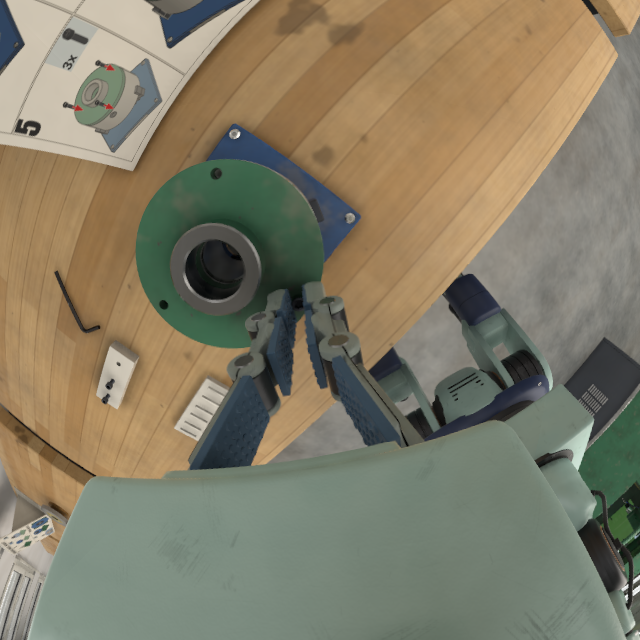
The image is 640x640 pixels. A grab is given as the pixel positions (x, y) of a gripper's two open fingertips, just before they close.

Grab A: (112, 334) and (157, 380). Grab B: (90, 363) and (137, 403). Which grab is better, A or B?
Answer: B

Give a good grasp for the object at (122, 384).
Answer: [[98, 364], [134, 388]]

